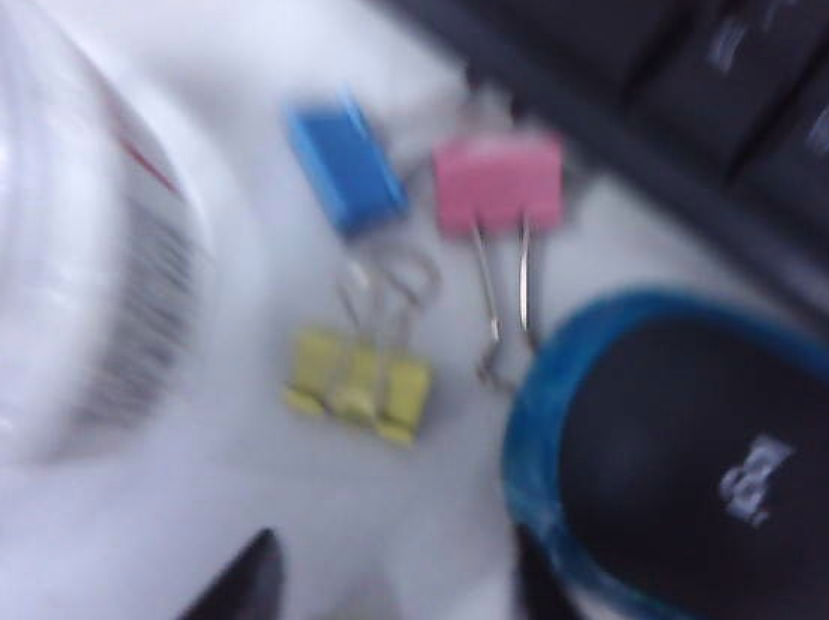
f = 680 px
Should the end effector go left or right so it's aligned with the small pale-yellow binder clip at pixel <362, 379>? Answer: Pretty sure it's left.
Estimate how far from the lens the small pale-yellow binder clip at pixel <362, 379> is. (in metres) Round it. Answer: About 0.13 m.
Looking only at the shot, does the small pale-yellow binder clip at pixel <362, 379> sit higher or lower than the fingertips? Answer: The small pale-yellow binder clip at pixel <362, 379> is higher in the shot.
